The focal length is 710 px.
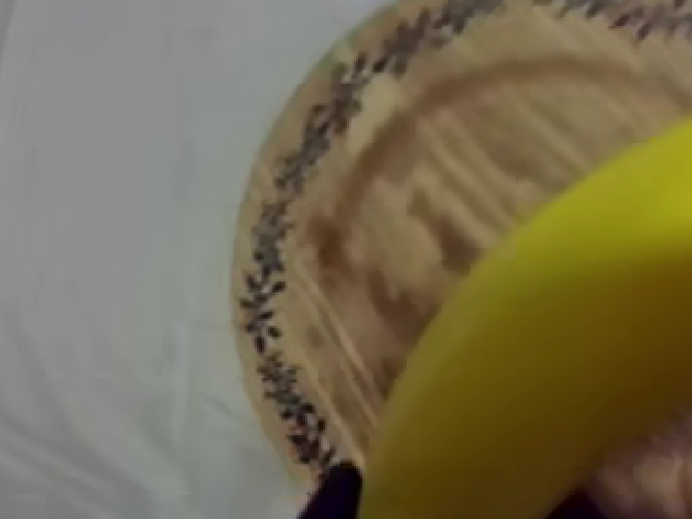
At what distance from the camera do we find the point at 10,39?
459mm

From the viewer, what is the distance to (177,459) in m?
0.432

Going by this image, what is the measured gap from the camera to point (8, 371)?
474mm

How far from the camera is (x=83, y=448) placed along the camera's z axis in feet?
1.519

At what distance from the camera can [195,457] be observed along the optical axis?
0.424 m

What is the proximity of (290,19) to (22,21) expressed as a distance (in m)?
0.224

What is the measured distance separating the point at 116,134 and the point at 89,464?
227mm

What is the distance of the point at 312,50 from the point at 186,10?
0.309 ft

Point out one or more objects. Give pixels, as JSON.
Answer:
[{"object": "banana", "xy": [639, 312]}, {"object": "bare board", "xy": [435, 165]}]

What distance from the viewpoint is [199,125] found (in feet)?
1.317

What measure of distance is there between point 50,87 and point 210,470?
274 mm

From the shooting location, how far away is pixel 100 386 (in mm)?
457

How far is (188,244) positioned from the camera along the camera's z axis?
1.345 ft

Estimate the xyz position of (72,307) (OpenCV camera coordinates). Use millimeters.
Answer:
(-187, 32, 459)

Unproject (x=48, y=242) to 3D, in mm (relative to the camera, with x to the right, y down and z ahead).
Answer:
(-206, -11, 462)
